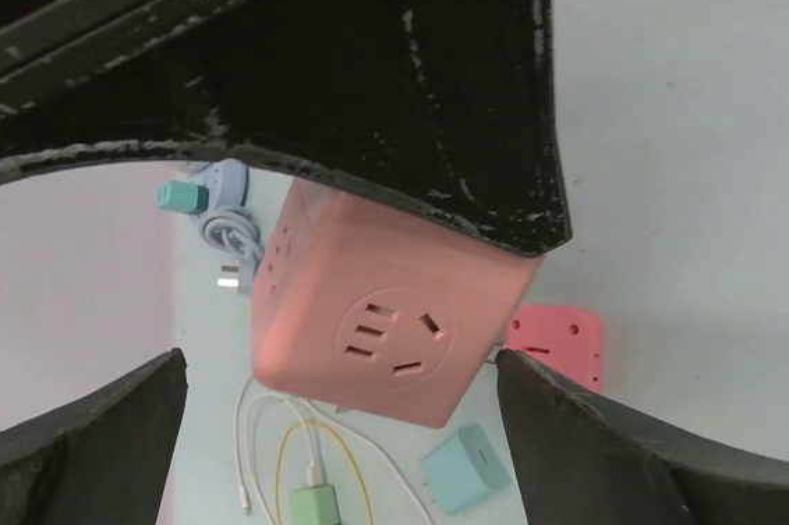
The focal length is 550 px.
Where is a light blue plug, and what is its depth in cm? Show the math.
Position in the image: (464, 471)
Edge pixels: (431, 487), (494, 451)
Size in the image = √((494 - 431)² + (487 - 451)²) = 73 px
Actual size ≈ 4.7 cm
Distance = focal length · actual size / size in the image = 550 · 4.7 / 73 = 35.4 cm
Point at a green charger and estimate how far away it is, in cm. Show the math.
Position in the image: (312, 503)
Edge pixels: (292, 519), (339, 511)
Size in the image = √((339 - 292)² + (519 - 511)²) = 48 px
Actual size ≈ 4.1 cm
Distance = focal length · actual size / size in the image = 550 · 4.1 / 48 = 47.0 cm
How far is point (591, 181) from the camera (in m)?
0.305
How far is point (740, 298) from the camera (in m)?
0.251
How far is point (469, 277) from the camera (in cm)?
13.0
